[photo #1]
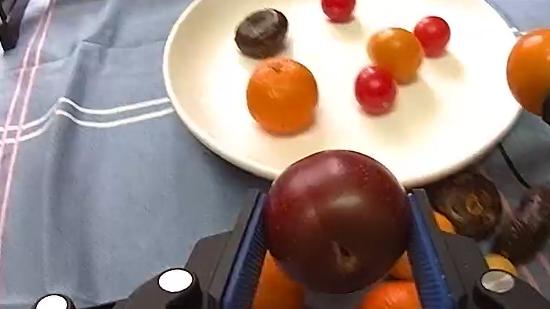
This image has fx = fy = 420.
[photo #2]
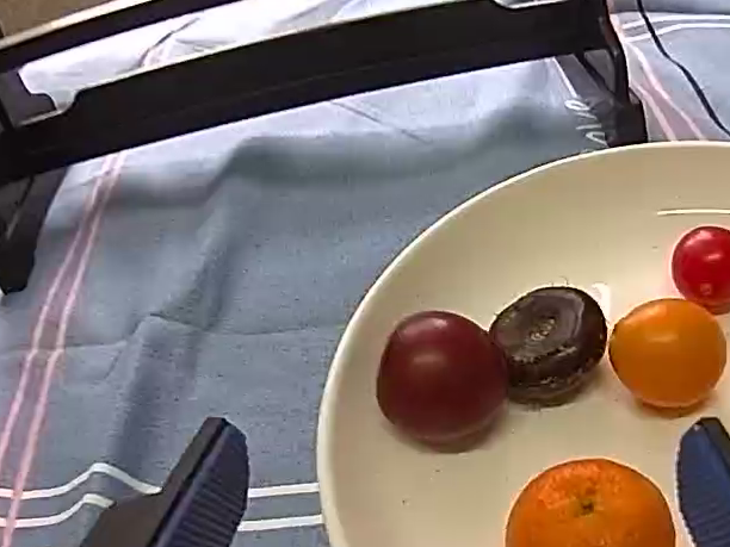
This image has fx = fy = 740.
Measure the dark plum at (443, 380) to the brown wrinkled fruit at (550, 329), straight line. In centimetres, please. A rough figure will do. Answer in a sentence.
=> It comes to 4 cm.
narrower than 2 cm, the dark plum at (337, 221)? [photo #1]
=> no
